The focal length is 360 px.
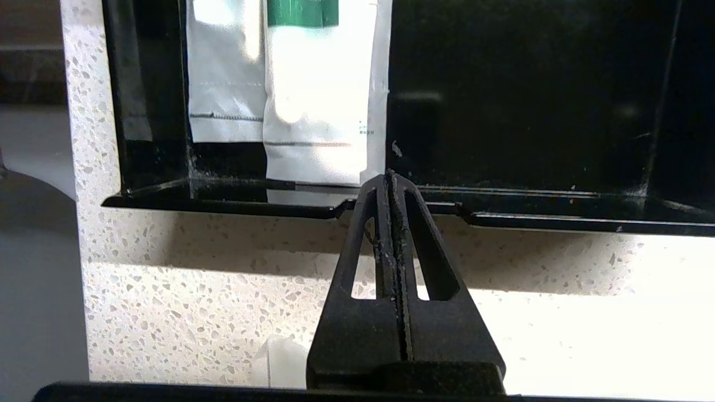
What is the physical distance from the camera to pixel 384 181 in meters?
0.126

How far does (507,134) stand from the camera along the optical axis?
6.53 inches

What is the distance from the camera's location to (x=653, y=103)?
0.511ft

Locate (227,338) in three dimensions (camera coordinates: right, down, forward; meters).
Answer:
(-0.073, 0.076, 0.204)

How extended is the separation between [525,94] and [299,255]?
0.434 feet

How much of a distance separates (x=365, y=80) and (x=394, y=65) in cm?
1.6

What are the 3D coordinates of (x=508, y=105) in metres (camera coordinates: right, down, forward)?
(0.068, -0.043, 0.163)

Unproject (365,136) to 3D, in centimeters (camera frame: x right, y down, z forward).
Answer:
(0.4, -3.0, 16.5)

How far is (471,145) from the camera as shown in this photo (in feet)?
0.552

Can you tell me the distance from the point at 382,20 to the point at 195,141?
10.0cm

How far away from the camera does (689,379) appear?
0.560 ft

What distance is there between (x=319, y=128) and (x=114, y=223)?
5.11 inches

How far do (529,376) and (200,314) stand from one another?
17.8cm

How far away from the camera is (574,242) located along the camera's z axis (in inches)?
6.77

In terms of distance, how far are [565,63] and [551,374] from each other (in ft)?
0.484

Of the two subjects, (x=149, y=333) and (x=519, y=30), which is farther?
(x=149, y=333)

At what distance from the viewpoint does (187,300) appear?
0.203 metres

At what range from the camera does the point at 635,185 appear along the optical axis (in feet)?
0.534

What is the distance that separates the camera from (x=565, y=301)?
0.175 m

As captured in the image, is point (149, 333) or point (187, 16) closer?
point (187, 16)
